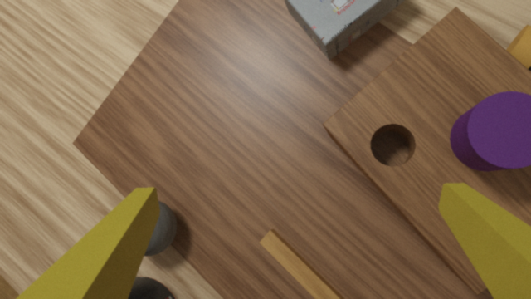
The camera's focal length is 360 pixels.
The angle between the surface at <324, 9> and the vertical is 90 degrees.
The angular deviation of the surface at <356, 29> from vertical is 0 degrees.
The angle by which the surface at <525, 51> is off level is 21 degrees.
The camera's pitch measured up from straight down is 16 degrees.
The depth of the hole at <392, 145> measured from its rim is 3cm.
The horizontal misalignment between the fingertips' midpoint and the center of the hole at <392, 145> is 5cm.
